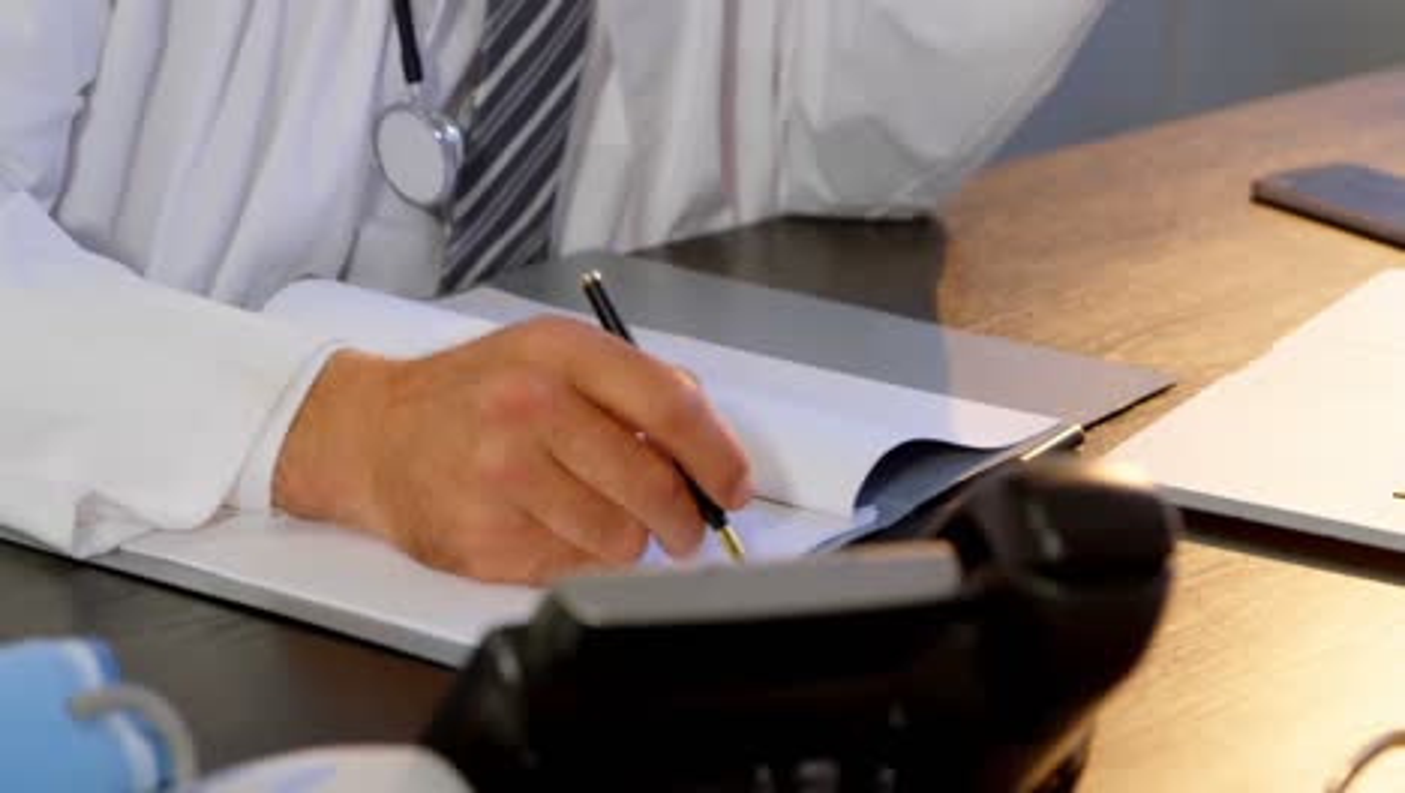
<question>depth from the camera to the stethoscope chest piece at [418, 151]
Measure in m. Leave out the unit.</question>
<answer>1.48</answer>
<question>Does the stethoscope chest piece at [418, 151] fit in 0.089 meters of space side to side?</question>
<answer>Yes.</answer>
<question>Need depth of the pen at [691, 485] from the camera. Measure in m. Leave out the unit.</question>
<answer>1.18</answer>
